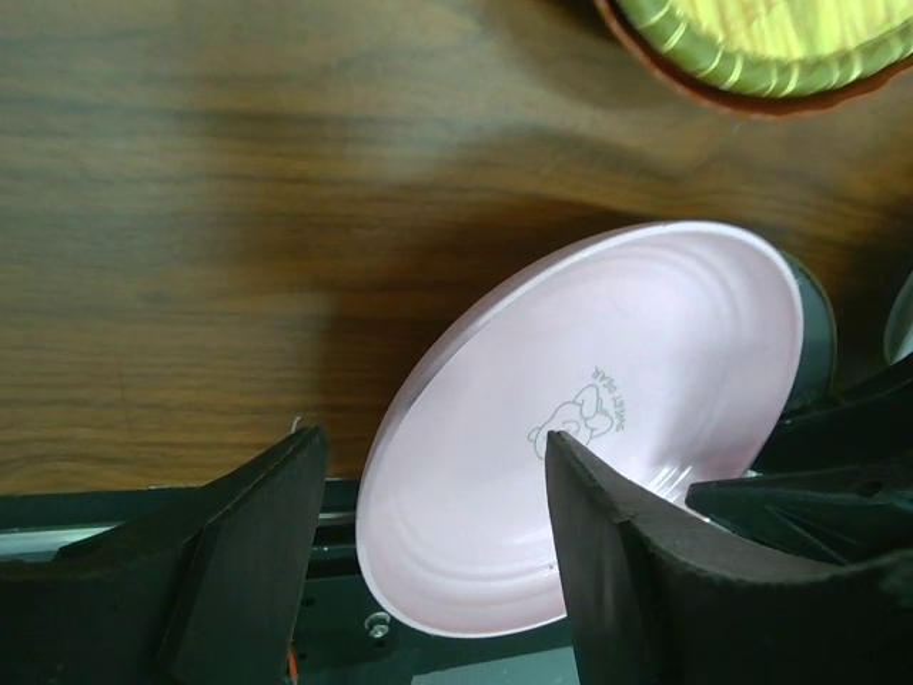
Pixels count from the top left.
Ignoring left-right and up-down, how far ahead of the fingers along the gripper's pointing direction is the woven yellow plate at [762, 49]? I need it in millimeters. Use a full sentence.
The remaining forward travel before the fingers are even with the woven yellow plate at [762, 49] is 85 millimeters.
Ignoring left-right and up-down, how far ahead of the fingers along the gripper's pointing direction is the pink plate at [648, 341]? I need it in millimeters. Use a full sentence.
The remaining forward travel before the fingers are even with the pink plate at [648, 341] is 77 millimeters.
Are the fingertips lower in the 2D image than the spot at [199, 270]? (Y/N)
Y.
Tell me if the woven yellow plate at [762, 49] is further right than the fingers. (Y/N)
Y
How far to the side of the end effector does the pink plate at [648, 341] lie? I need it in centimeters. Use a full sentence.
In the left-right direction, the pink plate at [648, 341] is displaced from the claw by 8.6 centimeters to the right.
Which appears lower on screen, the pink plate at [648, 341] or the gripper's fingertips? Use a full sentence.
In the photo, the gripper's fingertips appear lower than the pink plate at [648, 341].
